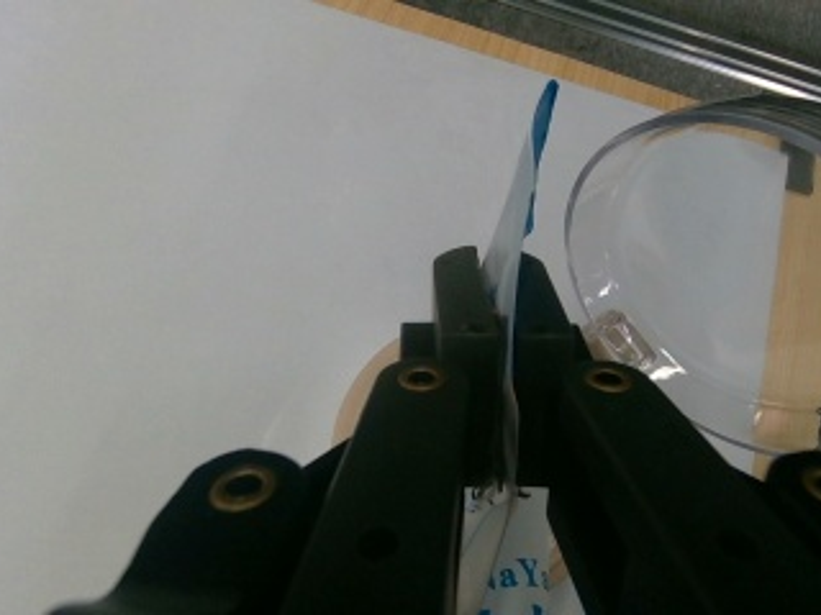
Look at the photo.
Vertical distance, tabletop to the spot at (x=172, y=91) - 0 in
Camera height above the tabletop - 10 in
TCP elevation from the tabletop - 6 in
